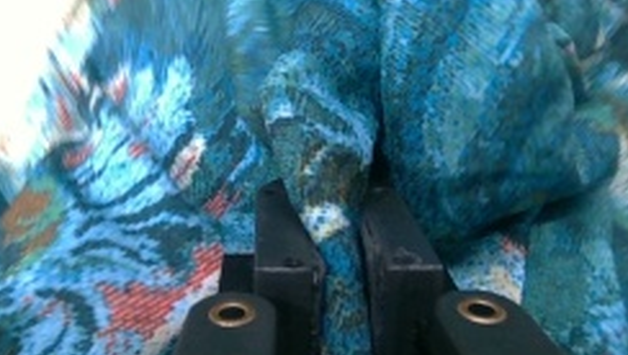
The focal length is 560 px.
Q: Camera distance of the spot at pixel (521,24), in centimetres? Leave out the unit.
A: 9.0
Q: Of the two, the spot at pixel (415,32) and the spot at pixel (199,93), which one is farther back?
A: spot at pixel (199,93)
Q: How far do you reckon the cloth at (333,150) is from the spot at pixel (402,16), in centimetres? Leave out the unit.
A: 2.4
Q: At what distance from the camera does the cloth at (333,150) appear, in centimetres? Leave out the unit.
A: 8.7
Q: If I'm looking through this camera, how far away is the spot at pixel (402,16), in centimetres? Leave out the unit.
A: 8.9
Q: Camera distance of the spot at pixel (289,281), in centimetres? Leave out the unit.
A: 7.5
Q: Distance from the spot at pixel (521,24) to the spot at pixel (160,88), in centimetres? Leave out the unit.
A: 7.1
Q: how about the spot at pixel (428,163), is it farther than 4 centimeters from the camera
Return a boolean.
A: True
